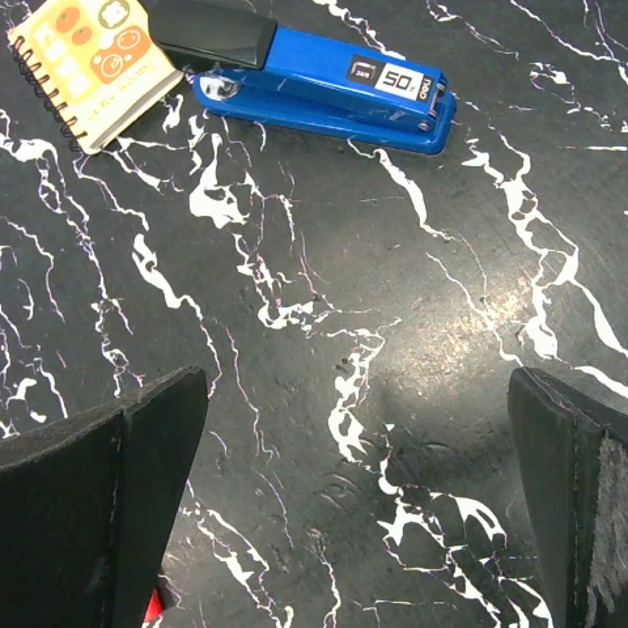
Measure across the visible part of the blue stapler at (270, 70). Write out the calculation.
Actual size ≈ 14.7 cm
Edge pixels: (158, 45), (454, 111)
Size in the image = √((454 − 158)² + (111 − 45)²) = 303 px
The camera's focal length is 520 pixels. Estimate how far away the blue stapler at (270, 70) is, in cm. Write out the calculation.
Depth = focal length × actual size / size in the image = 520 × 14.7 / 303 = 25.2 cm
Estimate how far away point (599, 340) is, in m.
0.24
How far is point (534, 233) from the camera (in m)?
0.25
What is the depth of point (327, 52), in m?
0.24
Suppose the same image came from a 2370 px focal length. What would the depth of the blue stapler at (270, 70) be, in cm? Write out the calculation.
Depth = focal length × actual size / size in the image = 2370 × 14.7 / 303 = 115.0 cm
